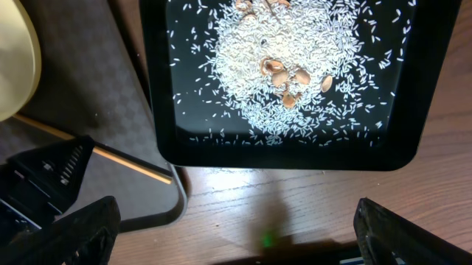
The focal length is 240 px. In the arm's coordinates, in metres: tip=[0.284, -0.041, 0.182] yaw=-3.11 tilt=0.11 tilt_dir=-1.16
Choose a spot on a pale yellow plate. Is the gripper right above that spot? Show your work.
Pale yellow plate: pixel (20, 51)
Spot straight below the gripper: (242, 109)
Offset right in the picture ≈ -0.252 m
Offset up in the picture ≈ 0.063 m
Picture right, in the arm's axes = (cos(yaw), sin(yaw)) = (cos(-3.11), sin(-3.11)) = (-1.000, -0.032)
Picture up, in the arm's axes = (-sin(yaw), cos(yaw)) = (0.032, -1.000)
Move = offset right × picture right + offset up × picture up = -0.252 × (-1.000, -0.032) + 0.063 × (0.032, -1.000) = (0.254, -0.055) m
Target = tip + move = (0.284, -0.041) + (0.254, -0.055) = (0.538, -0.096) m
Length of the move = √(0.254² + (-0.055)²) = 0.260 m
Lined up (within 0.02 m)? 0.260 ≥ 0.02, so no
